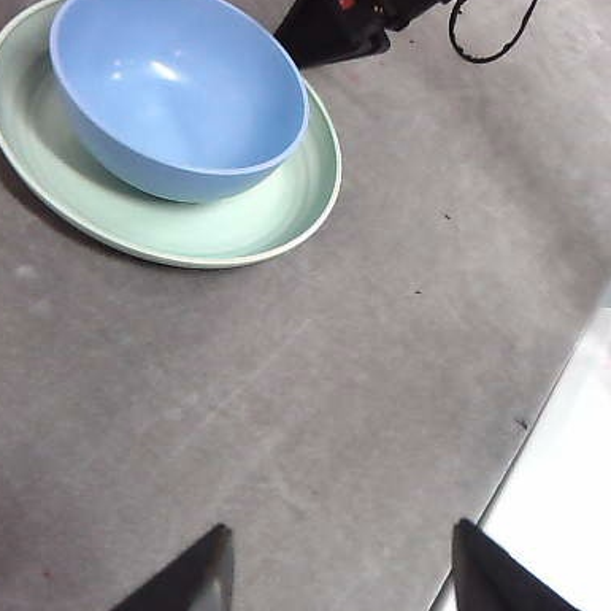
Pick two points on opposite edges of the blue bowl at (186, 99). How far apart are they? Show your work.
Real size ≈ 13.3 cm
Opposite edges: (65, 95), (305, 95)
Apparent size = 305 - 65 = 240 px
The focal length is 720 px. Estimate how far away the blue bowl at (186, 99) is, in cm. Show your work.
Distance = focal length · real size / apparent size = 720 · 13.3 / 240 = 39.9 cm
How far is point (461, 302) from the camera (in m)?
0.477
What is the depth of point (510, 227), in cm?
53.8
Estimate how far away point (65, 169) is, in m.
0.388
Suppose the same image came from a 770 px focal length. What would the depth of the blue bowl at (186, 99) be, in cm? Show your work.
Distance = focal length · real size / apparent size = 770 · 13.3 / 240 = 42.7 cm
